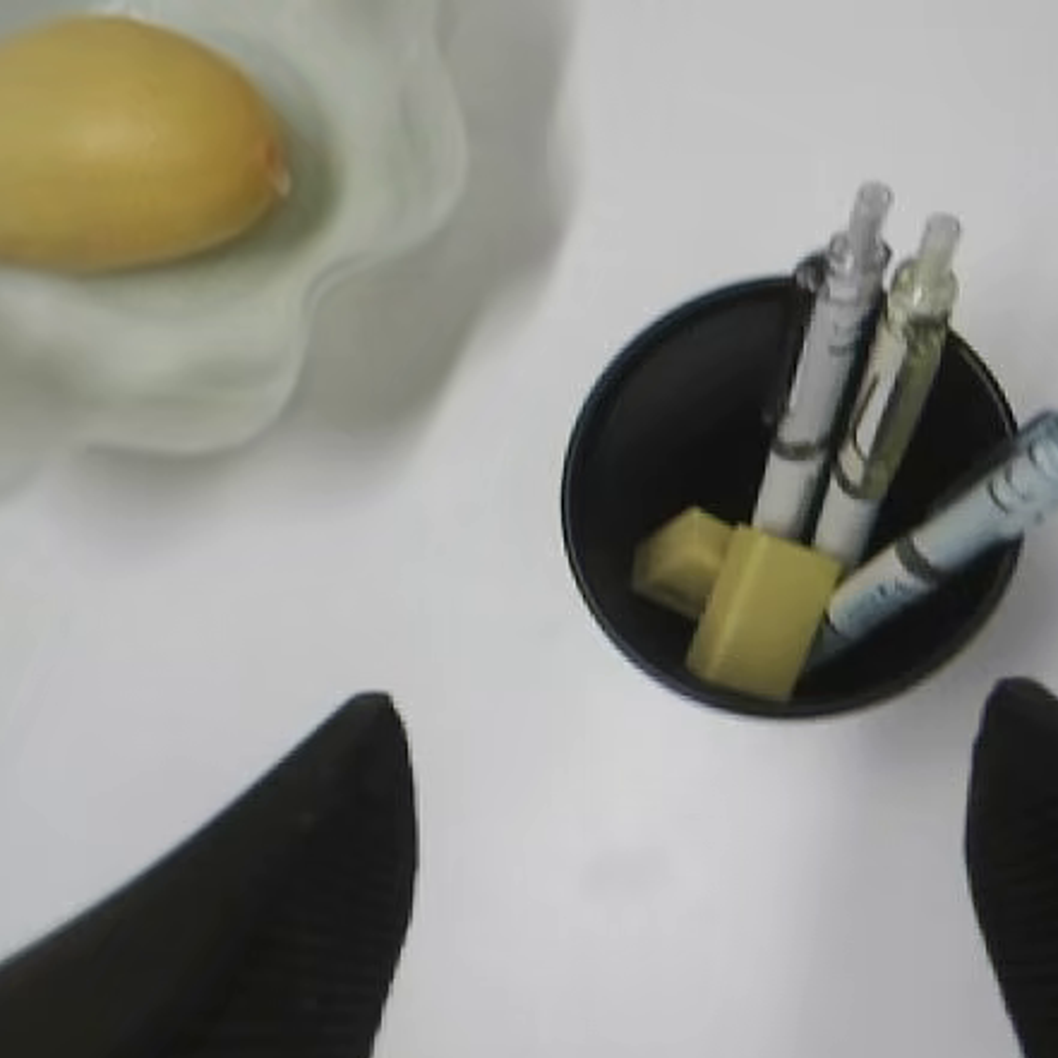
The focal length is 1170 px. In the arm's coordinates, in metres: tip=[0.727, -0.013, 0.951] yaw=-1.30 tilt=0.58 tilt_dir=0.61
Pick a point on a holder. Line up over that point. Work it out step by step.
Holder: pixel (653, 433)
Where the gripper would land: (798, 730)
Gap right in the picture ~ -0.031 m
Gap up in the picture ~ 0.060 m
Picture right, in the arm's axes = (cos(yaw), sin(yaw)) = (cos(-1.30), sin(-1.30)) = (0.267, -0.964)
Picture up, in the arm's axes = (-sin(yaw), cos(yaw)) = (0.964, 0.267)
Move = gap right * picture right + gap up * picture up = -0.031 * (0.267, -0.964) + 0.060 * (0.964, 0.267) = (0.050, 0.046) m
New position = tip + move = (0.727, -0.013) + (0.050, 0.046) = (0.777, 0.033) m
Length of the move = sqrt(0.050**2 + 0.046**2) = 0.068 m
Lined up before moving (within 0.02 m)? 0.068 >= 0.02, so no
